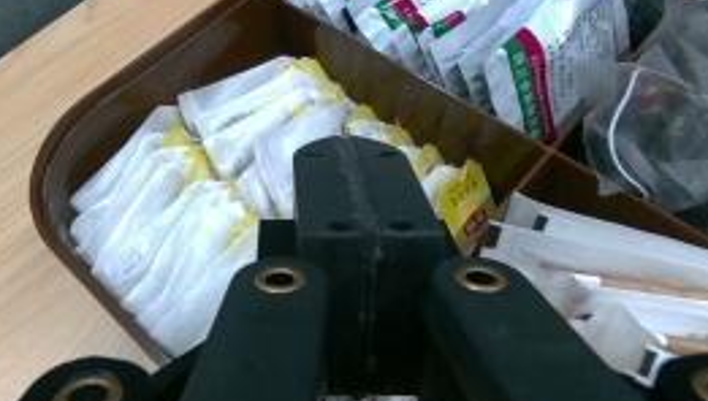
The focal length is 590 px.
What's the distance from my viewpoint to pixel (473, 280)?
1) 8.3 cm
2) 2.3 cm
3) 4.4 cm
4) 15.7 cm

1) 8.3 cm

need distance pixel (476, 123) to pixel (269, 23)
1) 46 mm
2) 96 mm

2) 96 mm

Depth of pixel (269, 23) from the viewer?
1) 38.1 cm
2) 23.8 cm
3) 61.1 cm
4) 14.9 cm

2) 23.8 cm

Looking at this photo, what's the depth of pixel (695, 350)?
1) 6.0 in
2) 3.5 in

1) 6.0 in

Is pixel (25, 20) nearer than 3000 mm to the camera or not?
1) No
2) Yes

2) Yes

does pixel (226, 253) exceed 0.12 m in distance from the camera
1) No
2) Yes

2) Yes

